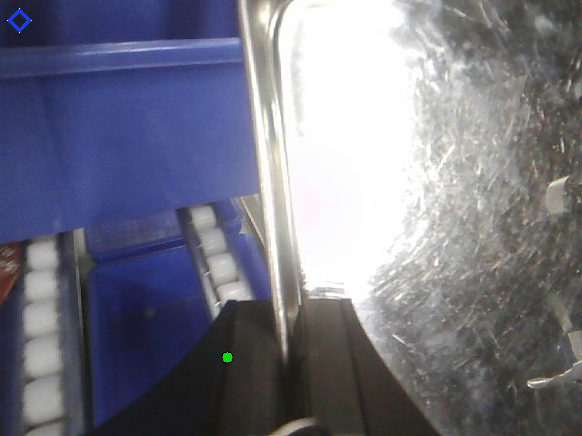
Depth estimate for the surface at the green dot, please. ~8.7 centimeters.
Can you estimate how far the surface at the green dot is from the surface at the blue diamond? ~62.8 centimeters.
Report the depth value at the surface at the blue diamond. ~56.6 centimeters.
